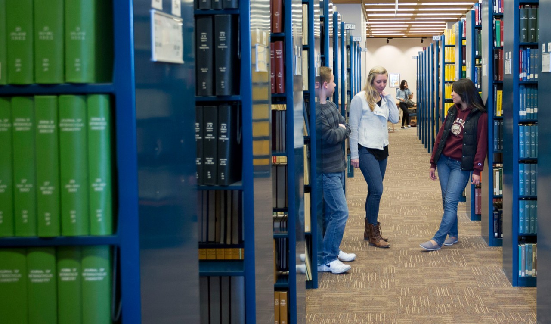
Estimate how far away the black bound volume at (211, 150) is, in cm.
524.3
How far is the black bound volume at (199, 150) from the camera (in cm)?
524.3
